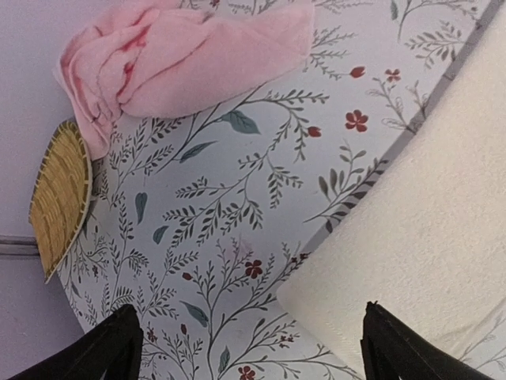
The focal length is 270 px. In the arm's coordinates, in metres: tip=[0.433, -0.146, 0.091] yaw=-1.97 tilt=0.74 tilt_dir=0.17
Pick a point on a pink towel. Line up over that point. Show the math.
Pink towel: pixel (152, 58)
Where the gripper would land: (309, 281)
Gap right in the image: about -0.126 m
Gap up in the image: about 0.187 m
Image right, in the arm's axes = (cos(yaw), sin(yaw)) = (cos(-1.97), sin(-1.97)) = (-0.389, -0.921)
Image up, in the arm's axes = (-sin(yaw), cos(yaw)) = (0.921, -0.389)
Move = gap right * image right + gap up * image up = -0.126 * (-0.389, -0.921) + 0.187 * (0.921, -0.389) = (0.221, 0.043) m
Target = tip + move = (0.433, -0.146) + (0.221, 0.043) = (0.654, -0.103) m
Distance to move = sqrt(0.221^2 + 0.043^2) = 0.225 m
Already lined up (within 0.02 m)? 0.225 >= 0.02, so no
